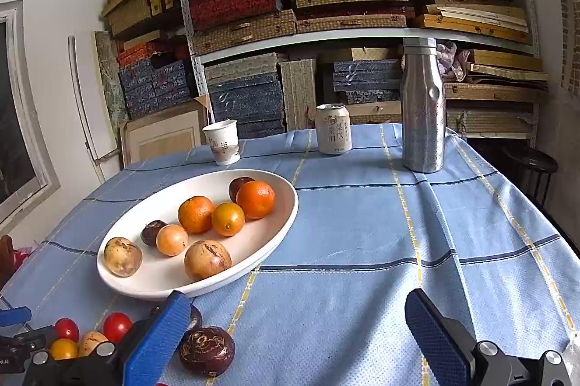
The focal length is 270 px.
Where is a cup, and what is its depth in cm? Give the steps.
Position in the image: (223, 142)
Edges: (210, 148), (238, 138)
Apparent size = sqrt((238 - 210)**2 + (148 - 138)**2) = 30 px
Physical size ~ 6.0 cm
Depth = focal length * physical size / apparent size = 270 * 6.0 / 30 = 54.0 cm
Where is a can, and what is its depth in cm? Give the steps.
Position in the image: (333, 130)
Edges: (315, 131), (350, 127)
Apparent size = sqrt((350 - 315)**2 + (131 - 127)**2) = 35 px
Physical size ~ 6.4 cm
Depth = focal length * physical size / apparent size = 270 * 6.4 / 35 = 49.4 cm
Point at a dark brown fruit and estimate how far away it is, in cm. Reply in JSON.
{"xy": [207, 350], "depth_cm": 16.4}
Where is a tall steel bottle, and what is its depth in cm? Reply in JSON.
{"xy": [423, 105], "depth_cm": 33.9}
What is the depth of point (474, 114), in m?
1.047
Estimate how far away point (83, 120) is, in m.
1.106
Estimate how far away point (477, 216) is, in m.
0.272
